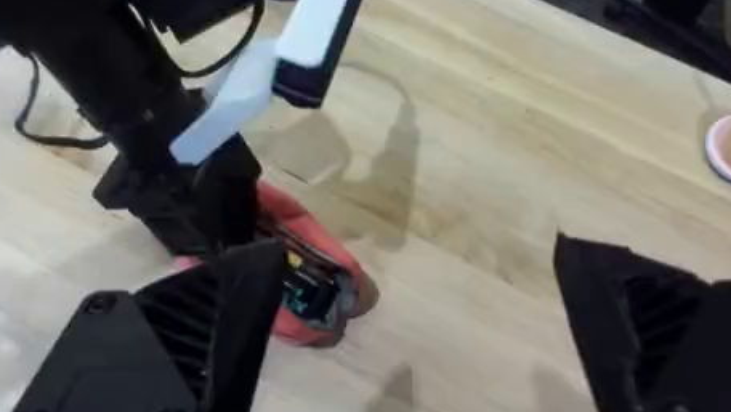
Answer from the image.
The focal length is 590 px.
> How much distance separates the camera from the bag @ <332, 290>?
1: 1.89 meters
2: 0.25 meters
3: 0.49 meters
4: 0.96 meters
3
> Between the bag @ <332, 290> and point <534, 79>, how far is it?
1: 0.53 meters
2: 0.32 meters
2
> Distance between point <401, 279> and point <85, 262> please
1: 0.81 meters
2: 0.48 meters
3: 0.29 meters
3
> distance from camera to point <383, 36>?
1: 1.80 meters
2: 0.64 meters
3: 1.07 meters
2
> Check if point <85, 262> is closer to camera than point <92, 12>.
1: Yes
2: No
2
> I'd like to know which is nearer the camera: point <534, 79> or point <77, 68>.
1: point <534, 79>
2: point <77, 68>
2
